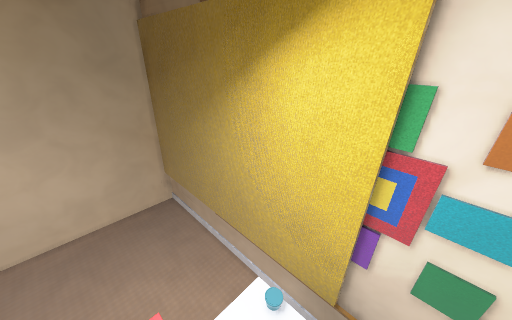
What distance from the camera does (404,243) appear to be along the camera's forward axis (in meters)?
0.977

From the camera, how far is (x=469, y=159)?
74.9 centimetres

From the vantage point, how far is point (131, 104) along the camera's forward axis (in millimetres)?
2341

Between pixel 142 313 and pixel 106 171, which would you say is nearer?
pixel 142 313

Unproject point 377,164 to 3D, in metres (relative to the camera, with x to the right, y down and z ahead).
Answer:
(0.539, 0.020, 0.916)

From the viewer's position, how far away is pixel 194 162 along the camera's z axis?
2167 millimetres

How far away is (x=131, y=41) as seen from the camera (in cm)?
215.6

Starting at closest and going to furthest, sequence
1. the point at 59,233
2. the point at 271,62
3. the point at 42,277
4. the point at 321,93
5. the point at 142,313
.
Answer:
1. the point at 321,93
2. the point at 271,62
3. the point at 142,313
4. the point at 42,277
5. the point at 59,233

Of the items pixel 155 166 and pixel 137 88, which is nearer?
pixel 137 88

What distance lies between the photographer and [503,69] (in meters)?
0.637

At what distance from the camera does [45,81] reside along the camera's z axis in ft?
5.930

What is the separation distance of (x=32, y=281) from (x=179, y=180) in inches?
61.73

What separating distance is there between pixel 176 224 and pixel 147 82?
1749 mm

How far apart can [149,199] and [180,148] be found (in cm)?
108.7

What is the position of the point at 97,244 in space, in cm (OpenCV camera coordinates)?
(-177.4, 94.6, 231.1)

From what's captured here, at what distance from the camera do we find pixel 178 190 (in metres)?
2.910

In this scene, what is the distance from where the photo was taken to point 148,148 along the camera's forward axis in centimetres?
263.6

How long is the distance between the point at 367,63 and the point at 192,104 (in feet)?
4.752

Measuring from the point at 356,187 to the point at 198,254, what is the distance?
1.873 m

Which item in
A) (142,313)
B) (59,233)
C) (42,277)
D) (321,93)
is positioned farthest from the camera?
(59,233)

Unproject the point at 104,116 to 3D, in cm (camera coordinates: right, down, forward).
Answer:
(-161.1, -46.2, 219.5)

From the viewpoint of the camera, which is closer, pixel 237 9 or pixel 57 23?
pixel 237 9

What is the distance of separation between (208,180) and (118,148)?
120.8 centimetres
